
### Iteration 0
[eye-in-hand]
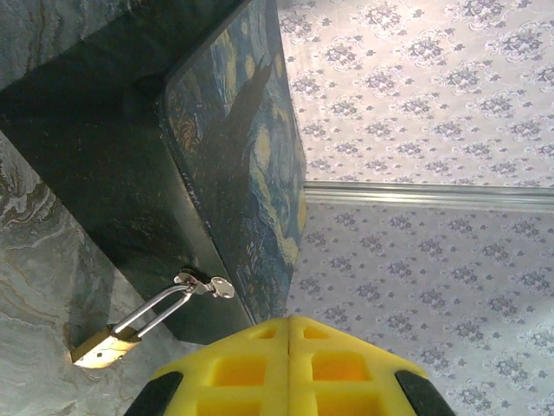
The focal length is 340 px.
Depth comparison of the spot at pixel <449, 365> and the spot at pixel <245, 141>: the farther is the spot at pixel <449, 365>.

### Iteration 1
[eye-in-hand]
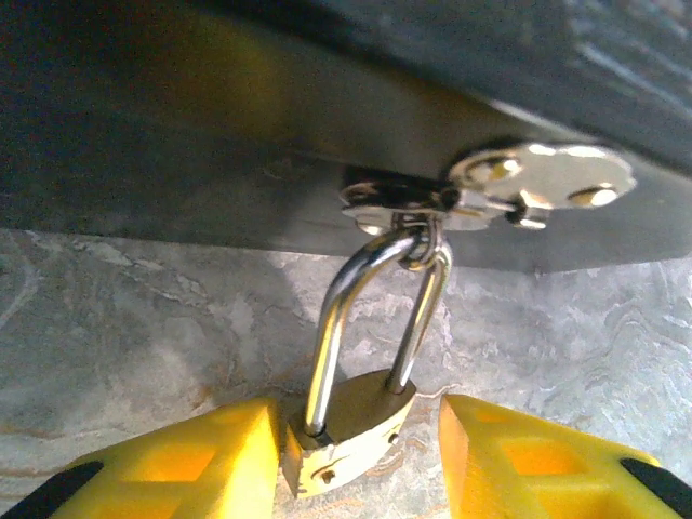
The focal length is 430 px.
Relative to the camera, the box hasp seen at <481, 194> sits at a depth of 4.3 cm.
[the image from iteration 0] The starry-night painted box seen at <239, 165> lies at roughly 19.8 cm from the camera.
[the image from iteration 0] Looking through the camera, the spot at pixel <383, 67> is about 56.1 cm away.
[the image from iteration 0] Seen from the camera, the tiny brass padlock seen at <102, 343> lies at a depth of 18.9 cm.
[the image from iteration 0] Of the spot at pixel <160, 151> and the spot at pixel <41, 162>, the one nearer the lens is the spot at pixel <160, 151>.
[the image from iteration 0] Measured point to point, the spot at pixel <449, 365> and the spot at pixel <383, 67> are 55.6 cm apart.
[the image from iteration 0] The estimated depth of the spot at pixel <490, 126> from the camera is 62.6 cm.
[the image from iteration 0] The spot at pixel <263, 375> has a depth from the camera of 6.6 cm.
